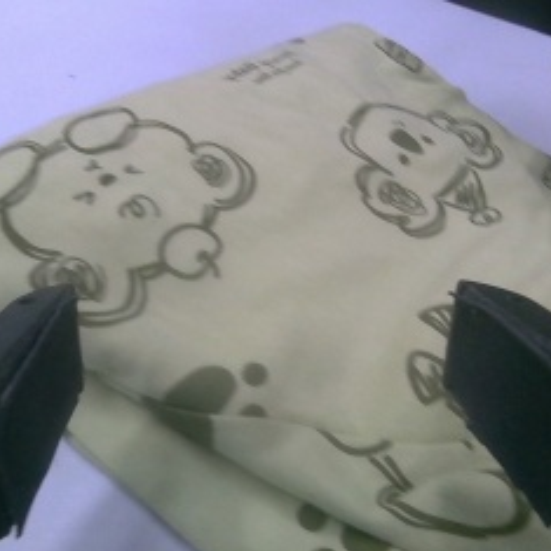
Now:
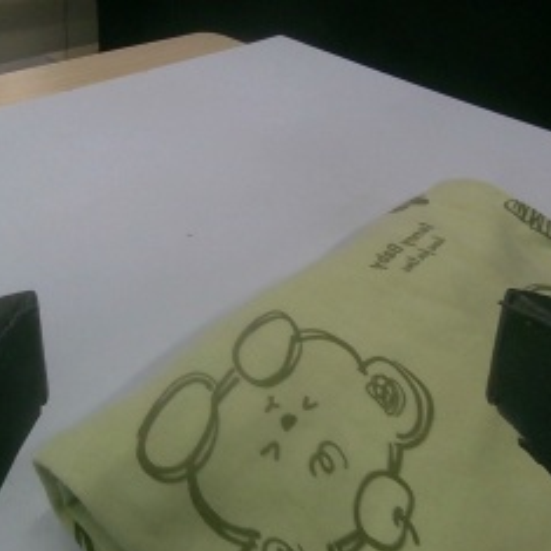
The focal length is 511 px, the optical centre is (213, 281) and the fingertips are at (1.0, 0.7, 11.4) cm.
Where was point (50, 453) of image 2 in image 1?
out of view
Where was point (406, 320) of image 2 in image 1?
[246, 118]
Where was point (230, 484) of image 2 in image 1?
[41, 218]
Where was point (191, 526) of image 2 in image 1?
out of view
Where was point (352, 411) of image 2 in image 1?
[174, 178]
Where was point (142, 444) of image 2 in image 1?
out of view
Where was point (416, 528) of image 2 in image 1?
[218, 267]
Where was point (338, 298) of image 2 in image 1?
[184, 100]
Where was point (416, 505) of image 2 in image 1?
[222, 251]
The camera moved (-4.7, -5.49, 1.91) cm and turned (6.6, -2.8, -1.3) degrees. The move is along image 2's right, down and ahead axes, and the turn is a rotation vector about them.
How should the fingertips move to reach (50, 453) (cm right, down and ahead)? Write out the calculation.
Match in image 1: out of view, so can't triangulate
Depth by eye ≈ 13.3 cm
Right of the camera = (x − centre x) × depth / focal length = (50 − 213) × 13.3 / 511 = -4.2 cm
Down from the camera = (y − centre y) × depth / focal length = (453 − 281) × 13.3 / 511 = 4.5 cm
From the fingertips = (right, down, depth) − fingertips = (-4.2, 4.5, 13.3) − (1.0, 0.7, 11.4) = (-5.2, 3.8, 1.9) cm
Between the fingers? no
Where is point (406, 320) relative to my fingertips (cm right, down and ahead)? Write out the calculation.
Match in image 1: (246, 118)
Lens distortion: small
With the camera's turn undone = (246, 118) rotated by (-6.6, 2.8, 1.3) degrees = (273, 181)
Parallax in y = 181 − 320 = -139 px
Pixels from centre = 181 − 281 = -100 px
Depth = (focal length × move down − pixels from centre × move ahead) / parallax = (511 × (-5.49) − (-100) × 1.91) / (-139) = (-2805.39 − (-191)) / (-139) = -2614.39 / (-139) = 18.8 cm
Right of the camera = (x − centre x) × depth / focal length = (406 − 213) × 18.8 / 511 = 7.1 cm
Down from the camera = (y − centre y) × depth / focal length = (320 − 281) × 18.8 / 511 = 1.4 cm
From the fingertips = (right, down, depth) − fingertips = (7.1, 1.4, 18.8) − (1.0, 0.7, 11.4) = (6.1, 0.7, 7.4) cm
Between the fingers? no
